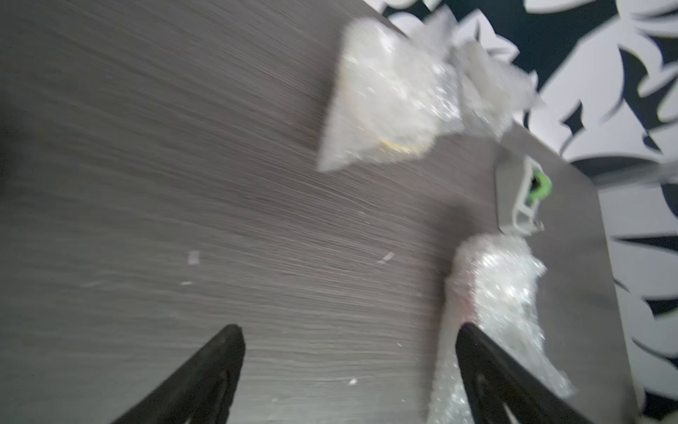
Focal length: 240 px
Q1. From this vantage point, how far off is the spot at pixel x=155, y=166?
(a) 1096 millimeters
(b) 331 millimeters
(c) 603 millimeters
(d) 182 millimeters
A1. d

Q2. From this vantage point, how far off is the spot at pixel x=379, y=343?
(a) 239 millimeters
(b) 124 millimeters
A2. a

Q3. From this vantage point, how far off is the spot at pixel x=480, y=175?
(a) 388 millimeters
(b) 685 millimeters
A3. a

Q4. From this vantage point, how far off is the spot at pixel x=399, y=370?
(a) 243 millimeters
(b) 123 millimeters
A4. a

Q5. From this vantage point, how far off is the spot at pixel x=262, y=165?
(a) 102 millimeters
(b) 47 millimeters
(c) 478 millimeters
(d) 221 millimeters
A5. d

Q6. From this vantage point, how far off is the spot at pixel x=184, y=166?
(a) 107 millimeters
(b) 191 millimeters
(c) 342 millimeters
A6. b

